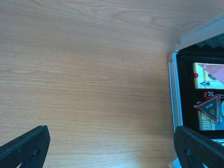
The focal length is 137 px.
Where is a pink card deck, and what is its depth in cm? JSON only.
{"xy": [209, 74], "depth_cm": 33.3}
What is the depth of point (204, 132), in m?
0.31
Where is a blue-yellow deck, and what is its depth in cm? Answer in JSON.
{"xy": [205, 122], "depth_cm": 31.1}
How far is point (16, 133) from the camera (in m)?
0.27
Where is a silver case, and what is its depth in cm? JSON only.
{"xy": [171, 87], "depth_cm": 33.3}
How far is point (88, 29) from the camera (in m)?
0.34
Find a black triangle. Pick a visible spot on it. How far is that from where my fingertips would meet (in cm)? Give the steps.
Where the fingertips would meet: at (111, 133), depth ≈ 9.5 cm
Black triangle: at (211, 108), depth ≈ 31.3 cm
Ahead = object depth - fingertip depth = 31.3 - 9.5 = 21.8 cm
Right of the fingertips ≈ 23.2 cm
Down from the fingertips ≈ 2.1 cm
Distance = sqrt(ahead^2 + right^2 + down^2) = sqrt(21.8^2 + 23.2^2 + 2.1^2) = 31.9 cm
